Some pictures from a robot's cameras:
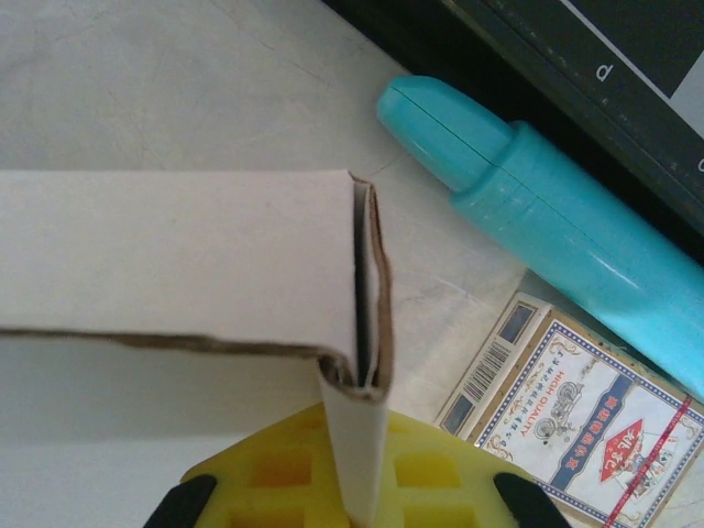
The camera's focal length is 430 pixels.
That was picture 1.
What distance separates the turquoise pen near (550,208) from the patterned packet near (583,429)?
Estimated: 8.1 cm.
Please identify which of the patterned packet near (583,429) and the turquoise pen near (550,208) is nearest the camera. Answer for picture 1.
That's the turquoise pen.
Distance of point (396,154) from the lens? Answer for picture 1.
About 13.9 cm.
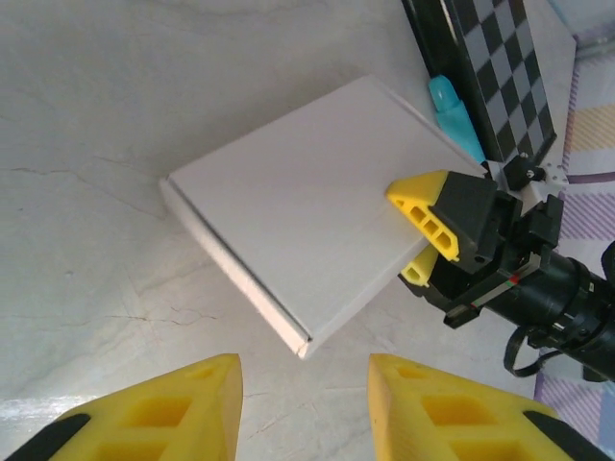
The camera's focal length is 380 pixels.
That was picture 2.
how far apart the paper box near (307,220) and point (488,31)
Just about 36.3 cm.
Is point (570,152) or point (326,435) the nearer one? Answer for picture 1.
point (326,435)
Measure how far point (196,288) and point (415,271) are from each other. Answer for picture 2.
Close to 15.9 cm.
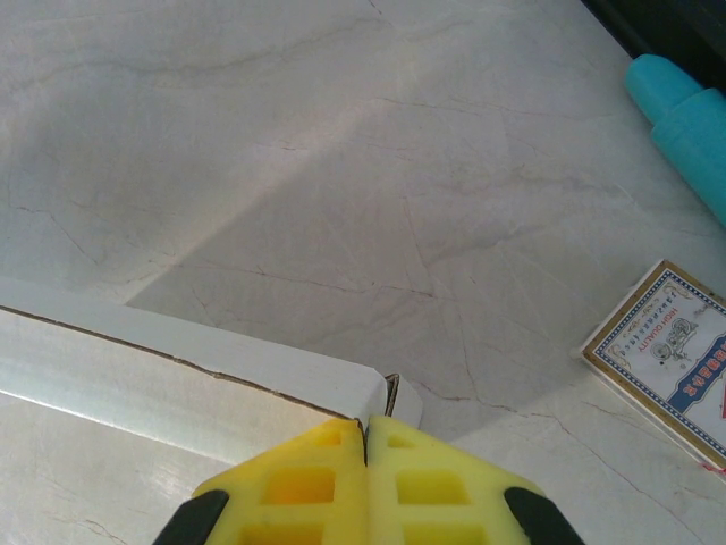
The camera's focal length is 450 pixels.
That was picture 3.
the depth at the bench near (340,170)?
I'd estimate 26.5 cm.
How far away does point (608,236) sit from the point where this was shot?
That's 22.6 cm.
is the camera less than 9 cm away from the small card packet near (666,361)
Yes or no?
no
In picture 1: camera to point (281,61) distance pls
12.8 cm, roughly.
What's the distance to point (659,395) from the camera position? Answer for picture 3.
Its depth is about 18.8 cm.
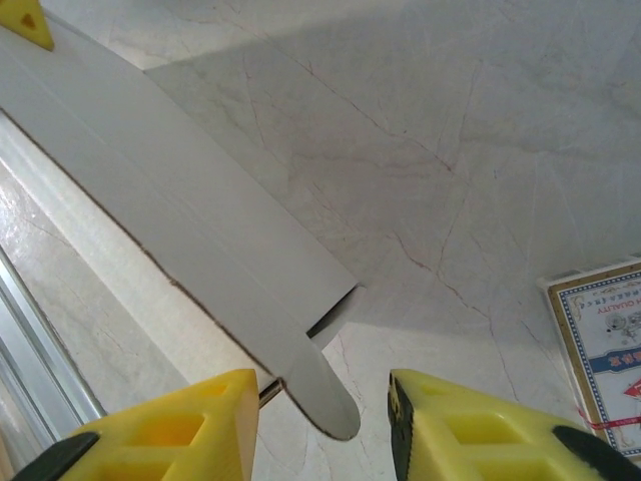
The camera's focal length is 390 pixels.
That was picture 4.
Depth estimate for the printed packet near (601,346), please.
I'd estimate 18.1 cm.
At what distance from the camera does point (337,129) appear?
Depth: 22.5 cm.
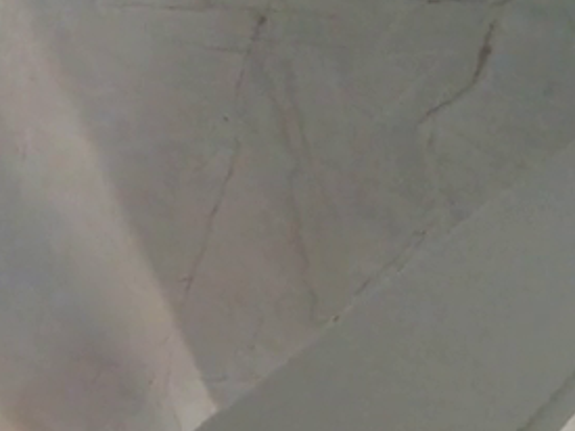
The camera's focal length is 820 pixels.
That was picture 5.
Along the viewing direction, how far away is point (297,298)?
Estimated at 24.0 cm.
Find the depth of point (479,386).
Approximately 12.0 cm.
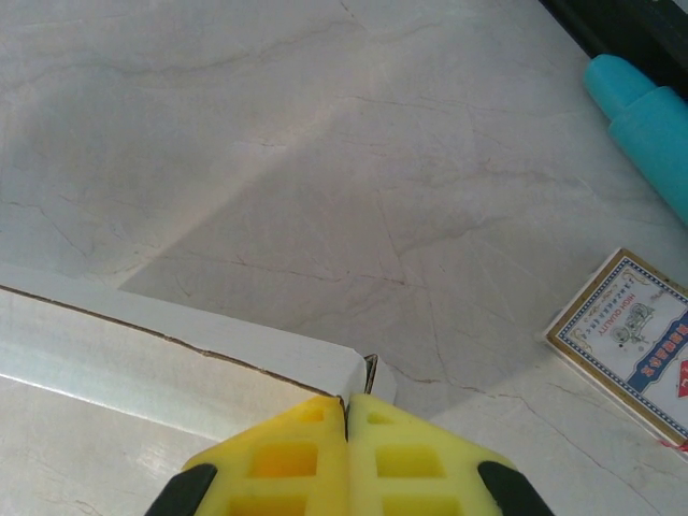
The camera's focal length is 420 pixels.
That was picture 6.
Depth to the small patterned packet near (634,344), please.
Approximately 19.0 cm.
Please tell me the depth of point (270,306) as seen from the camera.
24.7 cm.
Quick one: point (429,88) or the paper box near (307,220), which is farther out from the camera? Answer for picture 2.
Probably point (429,88).
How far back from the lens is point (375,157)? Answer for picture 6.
Approximately 25.9 cm.
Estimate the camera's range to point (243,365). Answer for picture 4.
I'd say 9.5 cm.
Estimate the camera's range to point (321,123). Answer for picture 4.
About 22.7 cm.
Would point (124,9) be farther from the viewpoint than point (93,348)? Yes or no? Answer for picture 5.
no
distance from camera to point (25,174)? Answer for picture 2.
Somewhere near 20.7 cm.
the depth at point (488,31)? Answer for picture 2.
It's 42.7 cm away.
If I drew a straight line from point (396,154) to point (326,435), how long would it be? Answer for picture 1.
That's roughly 9.3 cm.
